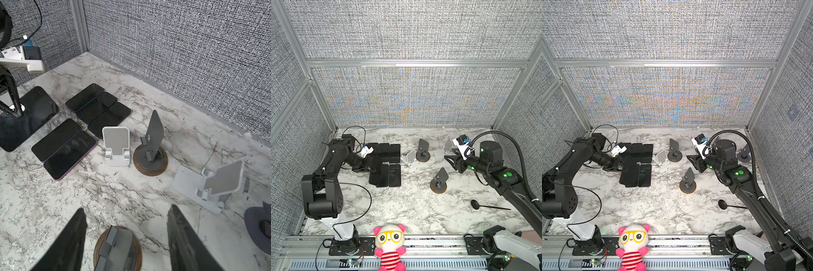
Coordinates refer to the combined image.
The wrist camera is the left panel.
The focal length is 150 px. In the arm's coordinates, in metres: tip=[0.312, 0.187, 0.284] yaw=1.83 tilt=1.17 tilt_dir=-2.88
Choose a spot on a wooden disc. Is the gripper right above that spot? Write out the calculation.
Wooden disc: at (152, 152)
Where the gripper would land: (121, 244)
Error right in the picture ≈ 0.073 m
Error up in the picture ≈ 0.166 m
Picture right, in the arm's axes = (cos(yaw), sin(yaw)) = (cos(1.83), sin(1.83)) = (-0.256, 0.967)
Picture up, in the arm's axes = (-sin(yaw), cos(yaw)) = (-0.967, -0.256)
Move = error right * picture right + error up * picture up = 0.073 * (-0.256, 0.967) + 0.166 * (-0.967, -0.256) = (-0.179, 0.028) m
Target = tip + move = (0.312, 0.187) + (-0.179, 0.028) = (0.133, 0.215) m
Distance to move = sqrt((-0.179)^2 + 0.028^2) = 0.181 m
Lined up (within 0.02 m)? 0.181 >= 0.02, so no
